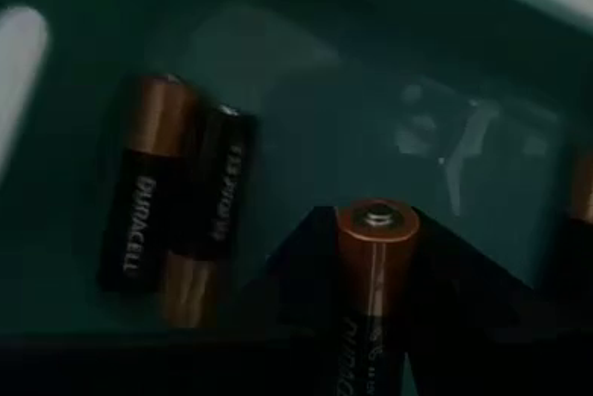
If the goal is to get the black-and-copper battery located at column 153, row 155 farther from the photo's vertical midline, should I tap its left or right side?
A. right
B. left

A.

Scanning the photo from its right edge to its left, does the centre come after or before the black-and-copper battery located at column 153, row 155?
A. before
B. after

A.

